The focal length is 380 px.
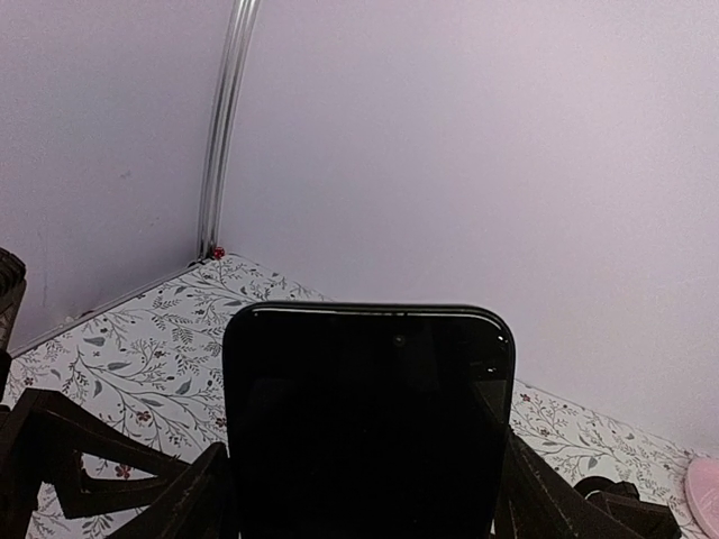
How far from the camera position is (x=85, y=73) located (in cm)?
37.0

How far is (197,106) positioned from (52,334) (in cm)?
44.9

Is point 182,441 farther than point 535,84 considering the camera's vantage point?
No

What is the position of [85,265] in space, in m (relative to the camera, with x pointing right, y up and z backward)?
(-0.431, 0.003, -0.494)

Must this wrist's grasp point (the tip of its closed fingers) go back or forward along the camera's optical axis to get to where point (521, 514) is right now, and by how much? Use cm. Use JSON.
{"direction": "back", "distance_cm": 1.9}

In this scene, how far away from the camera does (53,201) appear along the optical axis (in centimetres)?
40.5

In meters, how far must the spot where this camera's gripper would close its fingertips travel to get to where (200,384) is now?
0.40

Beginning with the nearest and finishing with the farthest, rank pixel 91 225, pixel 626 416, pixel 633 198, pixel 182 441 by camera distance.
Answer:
1. pixel 182 441
2. pixel 633 198
3. pixel 91 225
4. pixel 626 416

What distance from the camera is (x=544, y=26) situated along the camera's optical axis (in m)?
0.41

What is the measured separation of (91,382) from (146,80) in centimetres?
43.3

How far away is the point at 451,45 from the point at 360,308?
1.727ft

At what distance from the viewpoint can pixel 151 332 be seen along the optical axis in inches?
18.72

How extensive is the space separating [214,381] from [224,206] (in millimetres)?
398

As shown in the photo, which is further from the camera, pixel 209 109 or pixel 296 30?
pixel 209 109

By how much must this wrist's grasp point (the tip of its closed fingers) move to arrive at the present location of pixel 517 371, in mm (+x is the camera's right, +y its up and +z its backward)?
(259, -120, -491)

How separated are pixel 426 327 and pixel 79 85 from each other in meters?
0.54

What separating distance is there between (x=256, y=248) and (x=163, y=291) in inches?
8.26

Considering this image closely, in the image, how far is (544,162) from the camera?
47.9 cm

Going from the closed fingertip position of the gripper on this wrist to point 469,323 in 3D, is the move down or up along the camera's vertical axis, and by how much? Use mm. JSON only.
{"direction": "up", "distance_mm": 39}

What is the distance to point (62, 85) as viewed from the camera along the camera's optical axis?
0.35m

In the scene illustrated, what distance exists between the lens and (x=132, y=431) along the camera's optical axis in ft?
1.09

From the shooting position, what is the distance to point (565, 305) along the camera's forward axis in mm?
523

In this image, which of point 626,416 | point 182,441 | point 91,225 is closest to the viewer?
point 182,441

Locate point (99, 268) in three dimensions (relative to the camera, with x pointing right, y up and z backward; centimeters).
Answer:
(-42.4, -0.3, -52.2)

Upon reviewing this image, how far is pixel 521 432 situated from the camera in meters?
0.48

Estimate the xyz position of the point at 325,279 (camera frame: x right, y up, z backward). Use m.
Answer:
(-0.063, -0.021, -0.678)

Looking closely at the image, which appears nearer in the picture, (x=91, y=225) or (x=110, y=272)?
(x=91, y=225)
